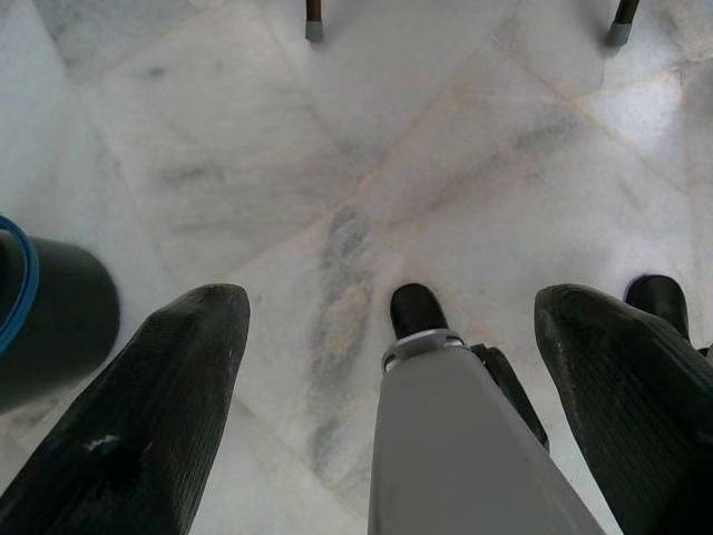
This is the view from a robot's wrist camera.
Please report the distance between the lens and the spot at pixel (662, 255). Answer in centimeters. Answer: 60.3
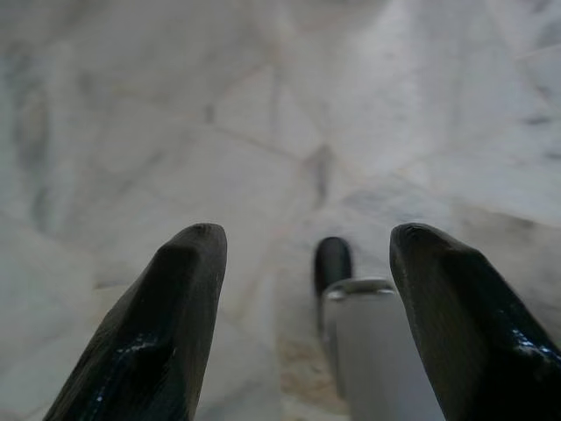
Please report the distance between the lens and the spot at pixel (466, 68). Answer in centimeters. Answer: 66.2
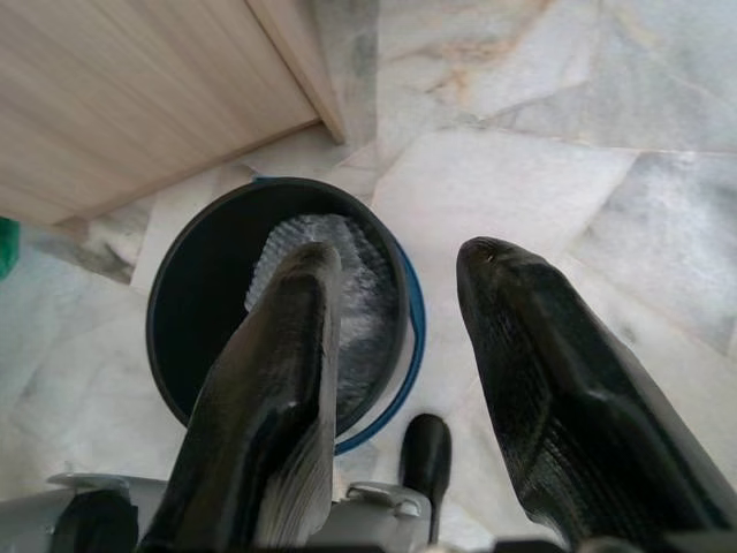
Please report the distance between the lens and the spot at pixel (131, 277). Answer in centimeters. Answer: 88.8
